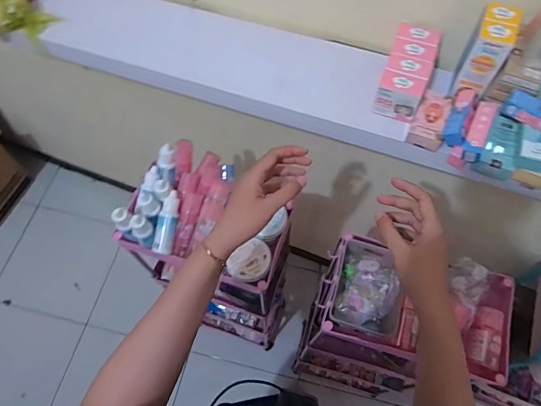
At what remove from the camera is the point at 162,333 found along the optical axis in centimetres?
45.5

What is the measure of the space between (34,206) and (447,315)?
1651 mm

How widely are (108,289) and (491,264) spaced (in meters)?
1.272

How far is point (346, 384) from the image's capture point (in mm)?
1344

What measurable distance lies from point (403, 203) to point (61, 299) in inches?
55.83

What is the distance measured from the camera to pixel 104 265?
5.125ft

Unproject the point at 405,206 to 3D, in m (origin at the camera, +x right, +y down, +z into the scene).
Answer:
(0.163, 0.004, 0.497)

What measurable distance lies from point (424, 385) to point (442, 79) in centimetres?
44.7

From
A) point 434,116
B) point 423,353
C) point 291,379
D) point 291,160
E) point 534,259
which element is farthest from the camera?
point 291,379

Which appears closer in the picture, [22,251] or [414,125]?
[414,125]

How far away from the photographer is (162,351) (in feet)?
1.489

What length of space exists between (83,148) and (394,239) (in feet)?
5.342

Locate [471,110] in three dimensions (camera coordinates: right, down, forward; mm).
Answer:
(273, -126, 561)

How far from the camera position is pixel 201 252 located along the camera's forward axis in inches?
18.35

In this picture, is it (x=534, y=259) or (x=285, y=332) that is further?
(x=285, y=332)

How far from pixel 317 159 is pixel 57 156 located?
123.0 cm

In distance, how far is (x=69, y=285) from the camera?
1543 mm

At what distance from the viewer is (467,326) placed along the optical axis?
0.681 m

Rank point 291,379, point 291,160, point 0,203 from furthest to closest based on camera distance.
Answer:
point 0,203, point 291,379, point 291,160

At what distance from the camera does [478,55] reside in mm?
535

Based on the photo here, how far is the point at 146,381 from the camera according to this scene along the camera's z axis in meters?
0.442

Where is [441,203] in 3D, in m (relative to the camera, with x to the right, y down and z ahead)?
(0.391, 0.001, 0.943)
